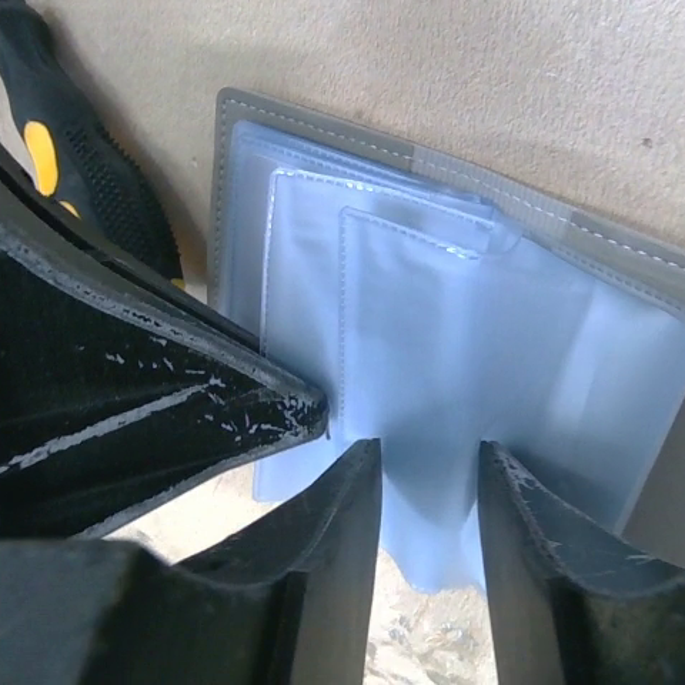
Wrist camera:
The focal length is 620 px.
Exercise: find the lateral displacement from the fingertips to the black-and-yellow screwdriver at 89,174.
Left by 3.7 inches
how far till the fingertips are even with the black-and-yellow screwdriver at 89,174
2.8 inches
